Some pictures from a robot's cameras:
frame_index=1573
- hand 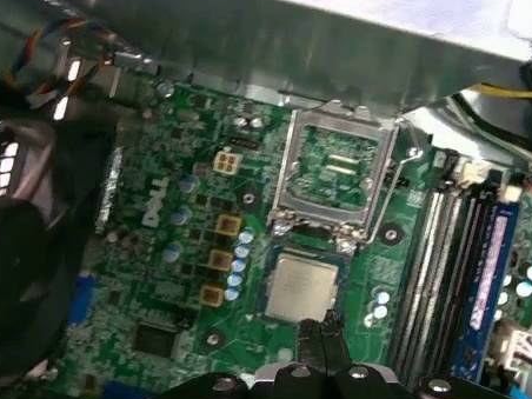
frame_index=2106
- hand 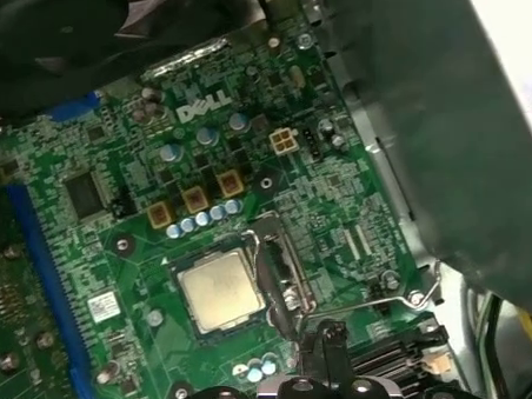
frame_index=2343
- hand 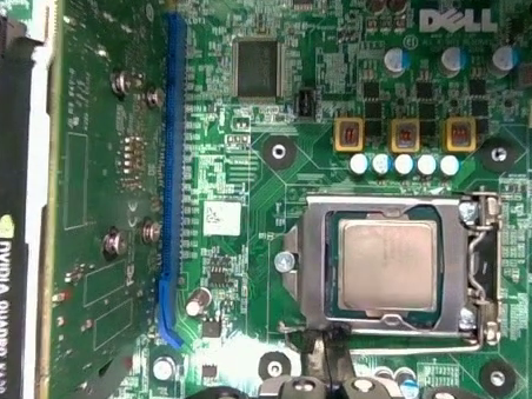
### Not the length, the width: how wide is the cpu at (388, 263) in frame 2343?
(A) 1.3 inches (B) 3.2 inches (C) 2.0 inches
A

